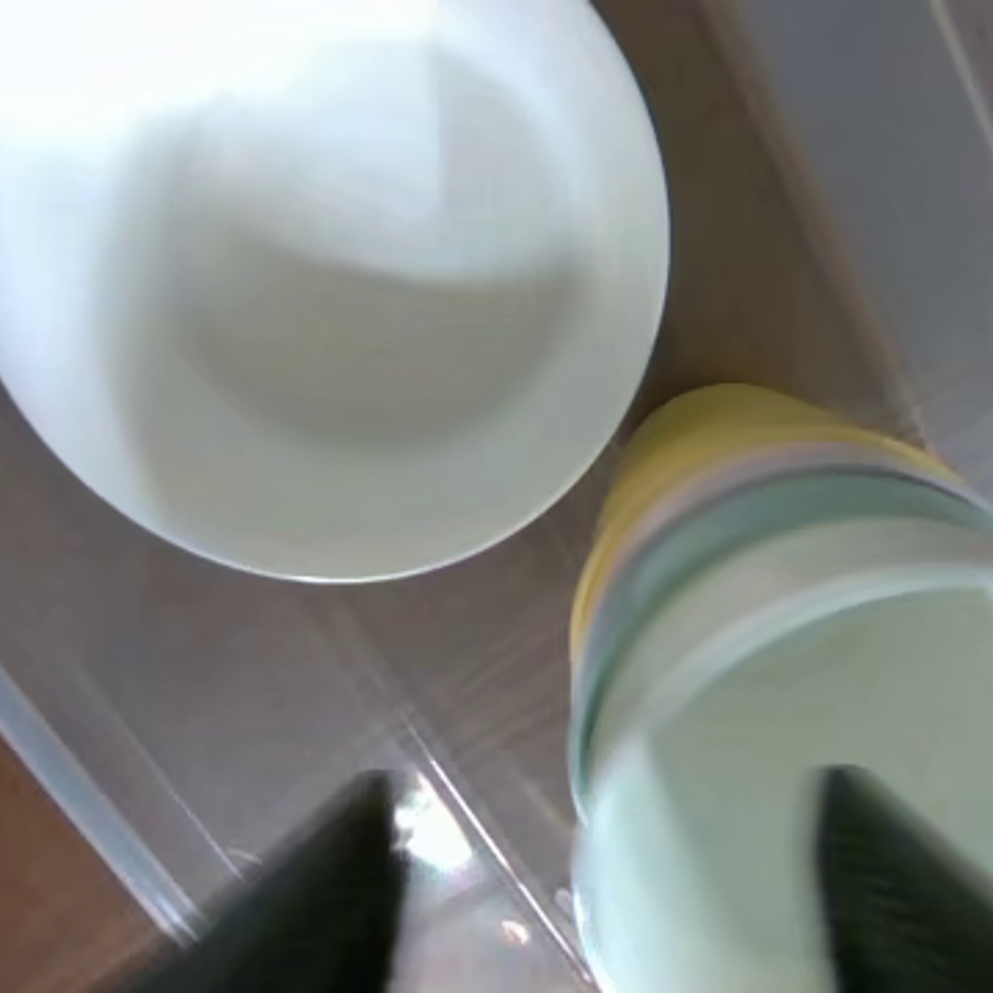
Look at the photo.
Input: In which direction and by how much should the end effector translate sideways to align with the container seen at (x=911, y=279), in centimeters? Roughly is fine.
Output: Right by 7 centimeters
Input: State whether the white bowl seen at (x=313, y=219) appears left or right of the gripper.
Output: Left
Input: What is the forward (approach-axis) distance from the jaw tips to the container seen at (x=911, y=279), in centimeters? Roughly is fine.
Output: 16 centimeters
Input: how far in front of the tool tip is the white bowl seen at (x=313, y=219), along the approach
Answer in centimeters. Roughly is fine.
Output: 12 centimeters
